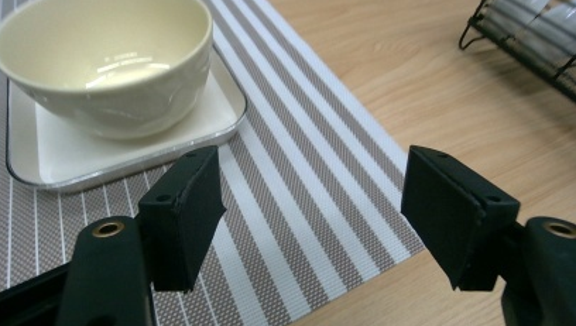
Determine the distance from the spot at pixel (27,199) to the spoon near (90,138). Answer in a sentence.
I can't find the spoon in this picture.
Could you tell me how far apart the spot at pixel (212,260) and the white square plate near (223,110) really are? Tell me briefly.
Just about 4.5 in.
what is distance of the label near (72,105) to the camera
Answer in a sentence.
This photo doesn't show any label.
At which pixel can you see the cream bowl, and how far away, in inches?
(106,58), 9.1 in
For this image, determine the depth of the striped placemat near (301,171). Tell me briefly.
About 8.1 in from the camera.
